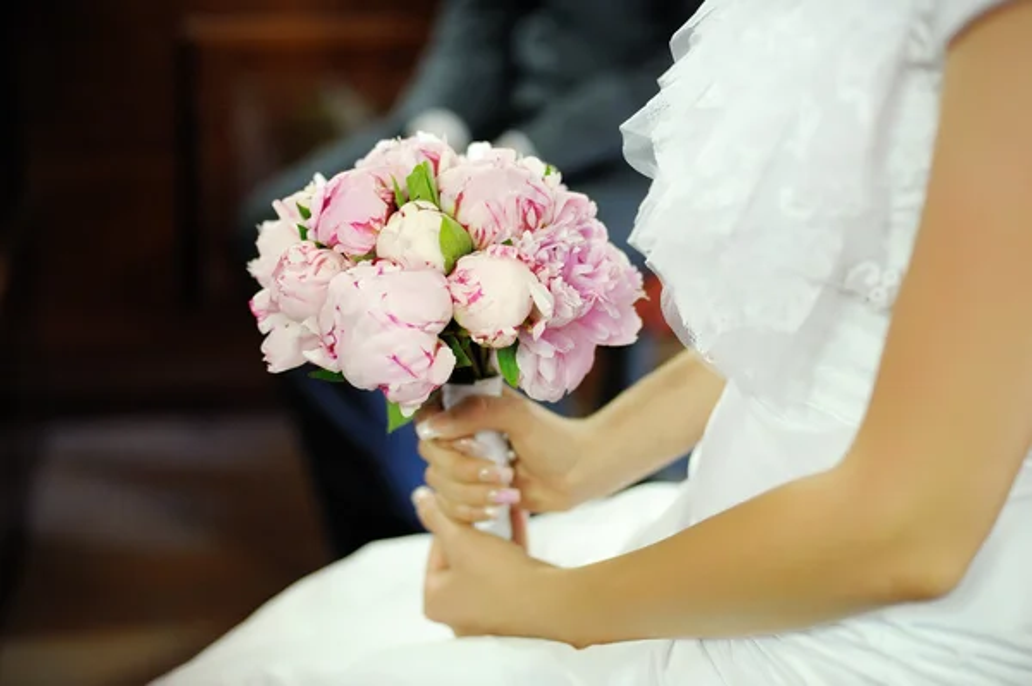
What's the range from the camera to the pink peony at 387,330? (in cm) 116.1 centimeters
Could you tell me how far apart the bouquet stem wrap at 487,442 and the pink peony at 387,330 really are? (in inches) 7.5 inches
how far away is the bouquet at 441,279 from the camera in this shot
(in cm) 118.3 centimeters
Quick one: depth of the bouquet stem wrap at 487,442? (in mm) 1331 millimeters
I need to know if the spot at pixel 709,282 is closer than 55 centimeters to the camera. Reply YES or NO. NO
